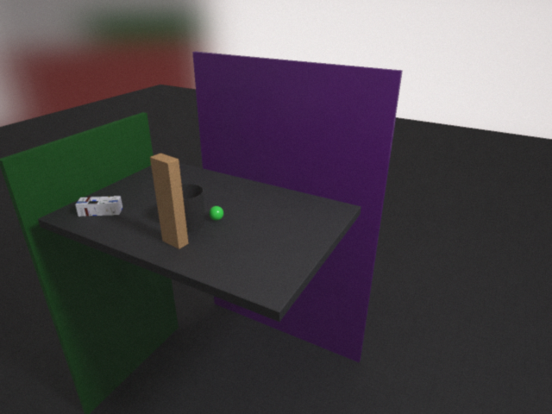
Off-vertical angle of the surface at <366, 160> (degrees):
0
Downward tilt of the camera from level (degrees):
28
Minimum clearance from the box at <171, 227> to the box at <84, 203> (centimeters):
20.8
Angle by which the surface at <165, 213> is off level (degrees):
90
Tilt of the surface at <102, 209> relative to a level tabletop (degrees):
90
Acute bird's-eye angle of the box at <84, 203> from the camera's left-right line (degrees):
5
